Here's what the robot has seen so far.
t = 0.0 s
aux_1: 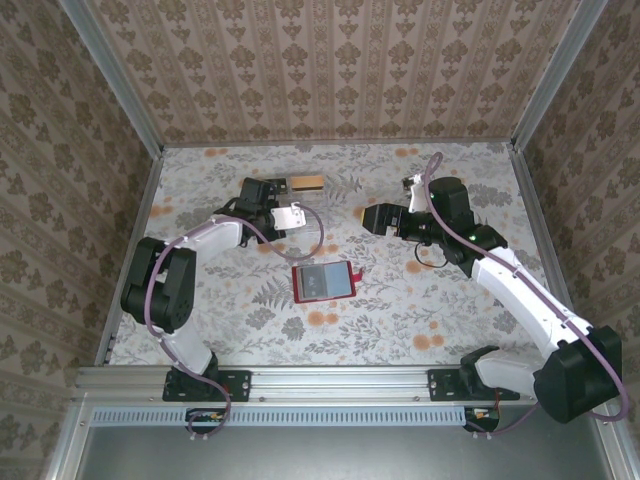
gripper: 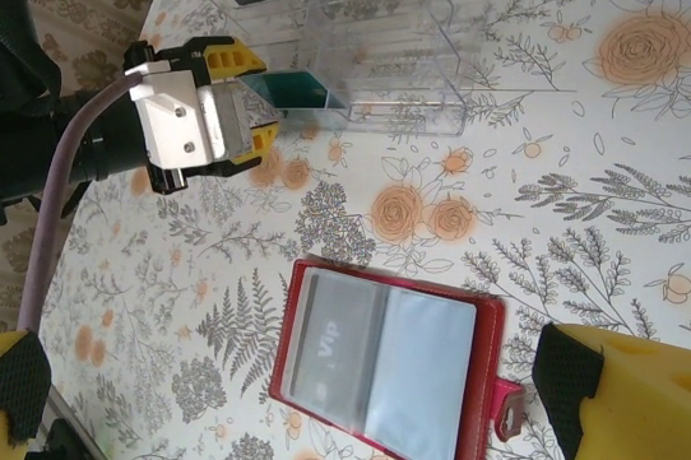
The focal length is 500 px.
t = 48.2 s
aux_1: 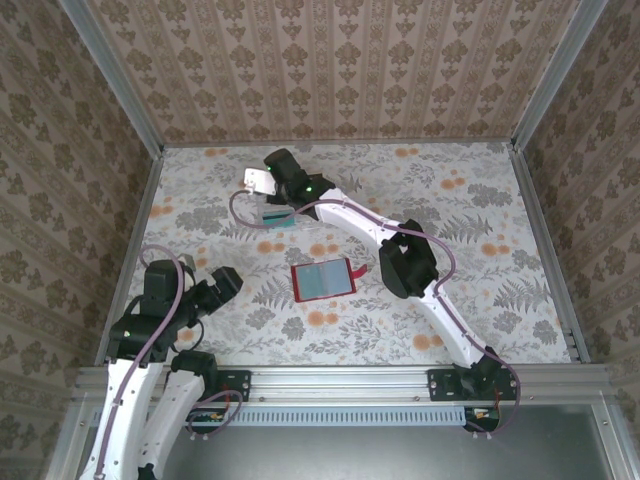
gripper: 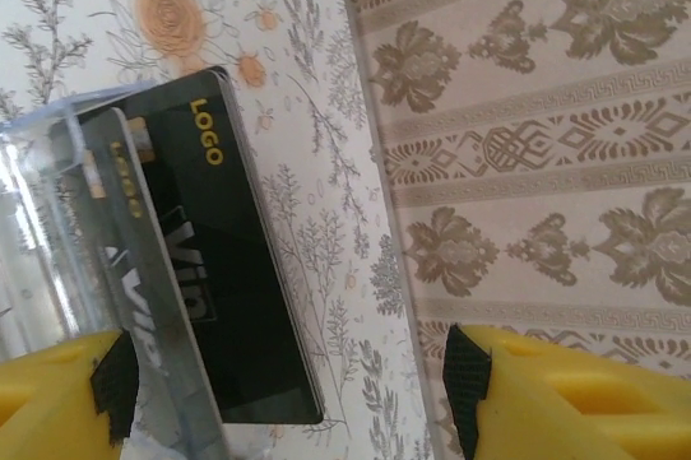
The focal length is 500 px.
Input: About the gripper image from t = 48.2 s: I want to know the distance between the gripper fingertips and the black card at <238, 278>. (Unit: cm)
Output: 3.3 cm.
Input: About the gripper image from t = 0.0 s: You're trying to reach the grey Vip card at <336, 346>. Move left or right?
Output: Right.
